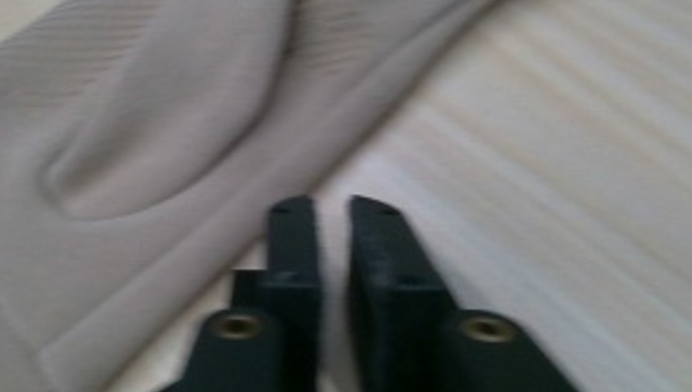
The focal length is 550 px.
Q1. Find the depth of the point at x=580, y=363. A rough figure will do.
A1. 0.12 m

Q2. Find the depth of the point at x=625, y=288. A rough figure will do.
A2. 0.12 m

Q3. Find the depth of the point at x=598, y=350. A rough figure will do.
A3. 0.12 m

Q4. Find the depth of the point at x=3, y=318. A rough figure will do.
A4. 0.09 m

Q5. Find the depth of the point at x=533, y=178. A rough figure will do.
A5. 0.13 m

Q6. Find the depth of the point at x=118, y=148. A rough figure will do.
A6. 0.11 m

